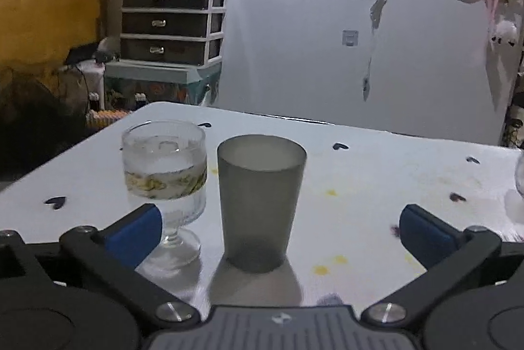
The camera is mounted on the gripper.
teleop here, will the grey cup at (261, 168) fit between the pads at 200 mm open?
Yes.
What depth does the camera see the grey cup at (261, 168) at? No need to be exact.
30 cm.
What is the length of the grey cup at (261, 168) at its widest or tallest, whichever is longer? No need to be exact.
13 cm.
